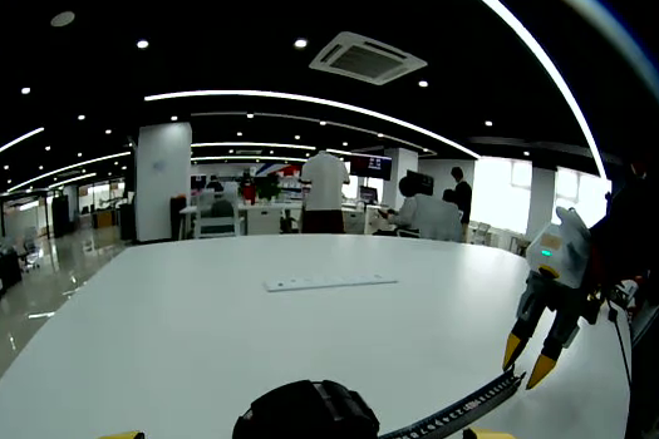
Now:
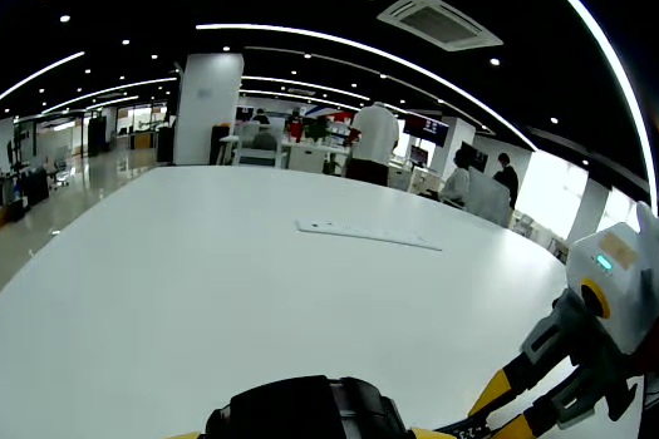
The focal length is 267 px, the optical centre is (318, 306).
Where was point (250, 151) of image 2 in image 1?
[209, 219]
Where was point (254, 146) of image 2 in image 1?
[212, 214]
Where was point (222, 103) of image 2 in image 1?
[176, 174]
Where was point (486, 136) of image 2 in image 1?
[429, 158]
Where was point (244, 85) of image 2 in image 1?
[194, 153]
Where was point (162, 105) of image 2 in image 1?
[119, 181]
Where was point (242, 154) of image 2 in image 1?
[202, 224]
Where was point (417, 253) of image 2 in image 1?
[377, 290]
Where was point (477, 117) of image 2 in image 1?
[417, 142]
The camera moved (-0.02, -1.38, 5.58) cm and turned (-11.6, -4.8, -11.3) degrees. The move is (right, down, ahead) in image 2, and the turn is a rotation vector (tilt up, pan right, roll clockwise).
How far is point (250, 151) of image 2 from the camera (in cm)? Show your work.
Same point in image 1: (209, 219)
Lens distortion: too large to triangulate
Depth ≈ 249.6 cm
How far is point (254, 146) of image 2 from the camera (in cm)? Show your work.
Same point in image 1: (212, 214)
Lens distortion: too large to triangulate
Depth ≈ 252.7 cm
